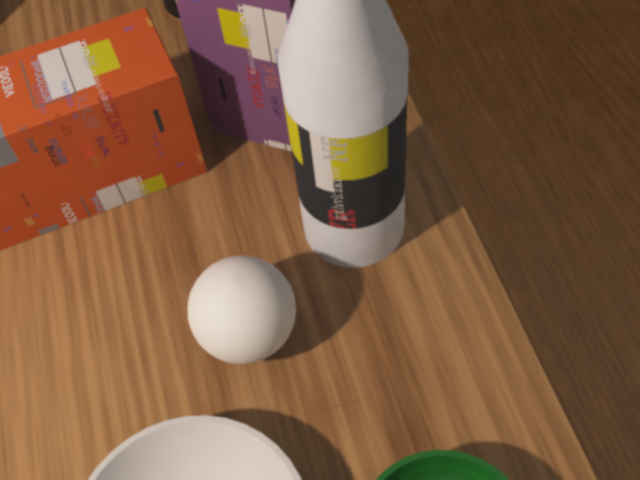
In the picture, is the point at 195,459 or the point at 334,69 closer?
the point at 334,69

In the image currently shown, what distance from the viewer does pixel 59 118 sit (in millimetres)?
439

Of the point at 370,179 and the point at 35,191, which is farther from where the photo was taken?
the point at 35,191

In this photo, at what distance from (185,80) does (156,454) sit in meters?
0.270

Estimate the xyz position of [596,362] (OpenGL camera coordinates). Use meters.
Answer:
(0.466, -0.206, -1.385)

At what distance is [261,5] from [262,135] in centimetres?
11.0

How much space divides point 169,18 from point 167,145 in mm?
159

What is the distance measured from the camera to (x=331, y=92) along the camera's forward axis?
1.173ft

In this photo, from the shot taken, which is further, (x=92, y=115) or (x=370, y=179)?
(x=92, y=115)

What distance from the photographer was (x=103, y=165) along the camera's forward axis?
1.572 feet

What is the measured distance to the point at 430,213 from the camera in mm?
492

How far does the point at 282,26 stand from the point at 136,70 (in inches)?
3.35

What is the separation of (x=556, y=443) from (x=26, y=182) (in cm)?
31.9

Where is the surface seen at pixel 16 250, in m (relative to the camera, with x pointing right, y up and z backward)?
(-0.184, -0.006, -0.499)

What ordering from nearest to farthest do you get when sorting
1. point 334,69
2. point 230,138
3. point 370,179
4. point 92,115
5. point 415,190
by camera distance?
point 334,69 → point 370,179 → point 92,115 → point 415,190 → point 230,138

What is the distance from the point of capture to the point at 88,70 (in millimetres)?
455

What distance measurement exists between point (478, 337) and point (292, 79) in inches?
7.00

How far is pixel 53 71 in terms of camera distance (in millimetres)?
456

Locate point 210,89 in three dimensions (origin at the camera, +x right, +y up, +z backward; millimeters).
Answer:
(-67, 92, -503)

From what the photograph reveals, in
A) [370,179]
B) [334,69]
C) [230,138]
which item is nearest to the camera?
[334,69]

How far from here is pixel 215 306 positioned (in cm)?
40.7

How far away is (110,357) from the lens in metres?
0.455

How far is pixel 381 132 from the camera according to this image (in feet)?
1.258
